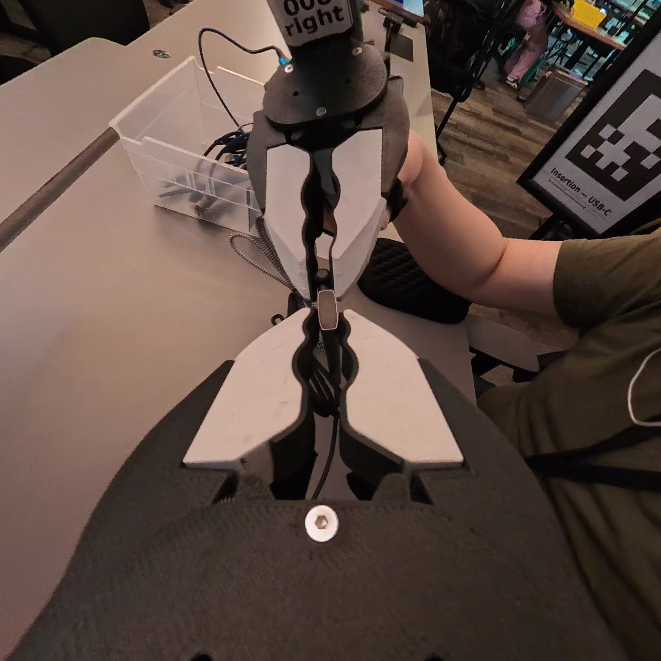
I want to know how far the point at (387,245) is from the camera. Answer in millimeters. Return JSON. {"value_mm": 432}
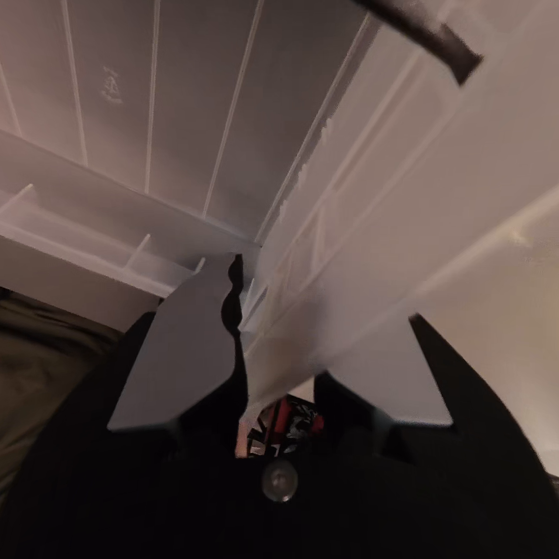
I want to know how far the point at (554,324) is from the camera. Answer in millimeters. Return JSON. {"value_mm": 187}
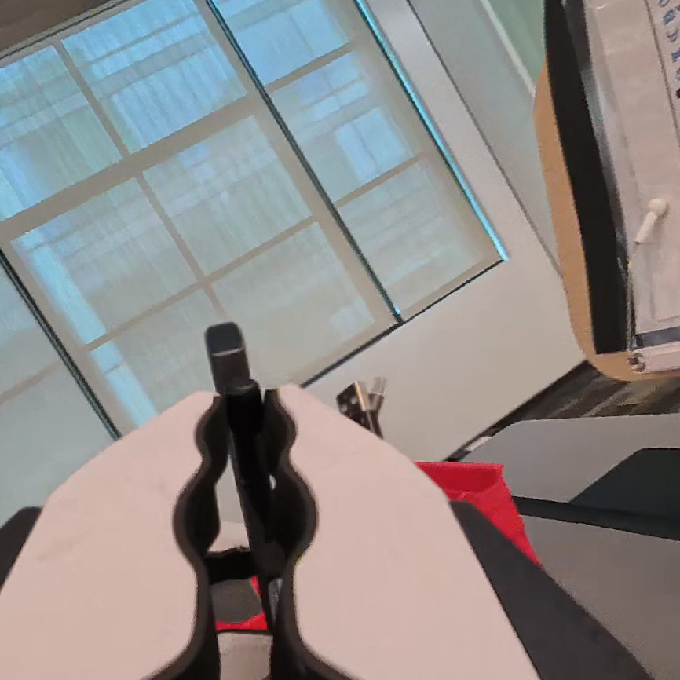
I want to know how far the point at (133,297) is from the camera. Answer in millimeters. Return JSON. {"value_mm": 3012}
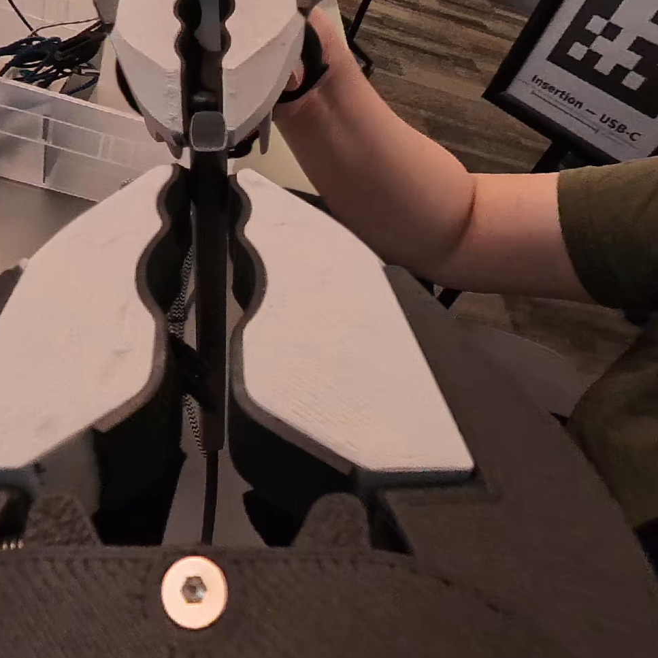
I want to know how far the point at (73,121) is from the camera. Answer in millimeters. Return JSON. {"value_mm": 345}
